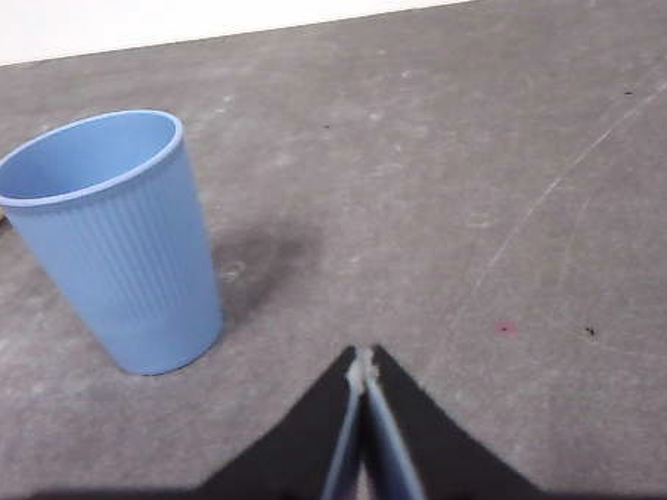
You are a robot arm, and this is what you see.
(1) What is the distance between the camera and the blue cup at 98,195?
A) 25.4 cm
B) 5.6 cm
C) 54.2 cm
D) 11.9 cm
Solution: A) 25.4 cm
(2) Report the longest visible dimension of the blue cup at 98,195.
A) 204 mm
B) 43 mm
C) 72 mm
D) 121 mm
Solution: D) 121 mm
